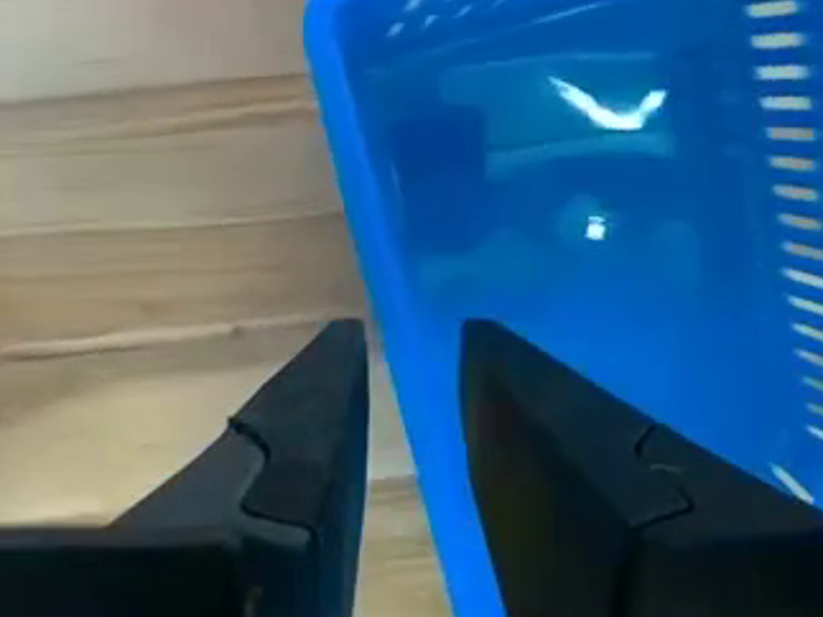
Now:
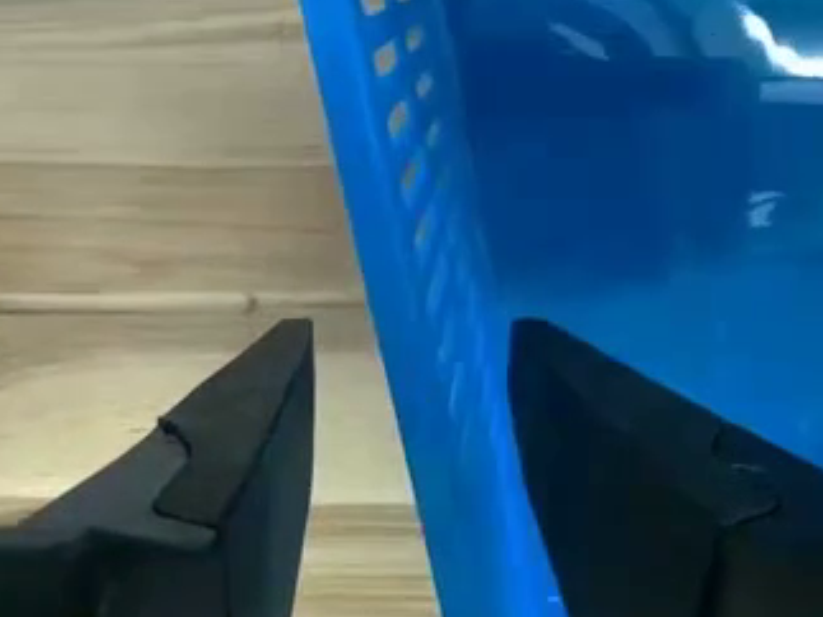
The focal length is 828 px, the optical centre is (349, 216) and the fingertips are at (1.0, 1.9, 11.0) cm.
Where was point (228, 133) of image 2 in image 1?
[208, 200]
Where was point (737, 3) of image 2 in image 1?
[559, 81]
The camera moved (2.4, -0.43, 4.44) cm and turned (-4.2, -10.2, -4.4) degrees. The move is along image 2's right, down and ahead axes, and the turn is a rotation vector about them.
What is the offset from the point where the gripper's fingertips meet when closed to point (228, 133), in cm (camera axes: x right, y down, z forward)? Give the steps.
Same point in image 1: (208, 200)
Lens distortion: small
With the camera's turn undone = (208, 200) rotated by (4.2, 10.2, 4.4) degrees = (360, 135)
Parallax in x = 360 - 228 = 132 px
Pixels from centre = 360 - 349 = 11 px
Depth = (focal length * move right - pixels from centre * move ahead) / parallax = (828 * 2.4 - 11 * 4.44) / 132 = (1987.2 - 48.84) / 132 = 1938.36 / 132 = 14.7 cm
Right of the camera = (x - centre x) * depth / focal length = (228 - 349) * 14.7 / 828 = -2.1 cm
Down from the camera = (y - centre y) * depth / focal length = (133 - 216) * 14.7 / 828 = -1.5 cm
From the fingertips = (right, down, depth) - fingertips = (-2.1, -1.5, 14.7) - (1.0, 1.9, 11.0) = (-3.1, -3.4, 3.7) cm
Between the fingers? no
